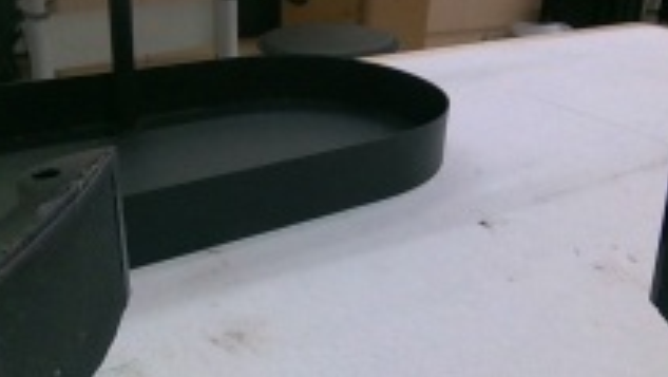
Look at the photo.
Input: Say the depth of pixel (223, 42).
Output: 205.8 centimetres
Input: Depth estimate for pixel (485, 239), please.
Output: 28.6 centimetres
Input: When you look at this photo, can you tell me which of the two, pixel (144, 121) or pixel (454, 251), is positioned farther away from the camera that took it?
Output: pixel (144, 121)
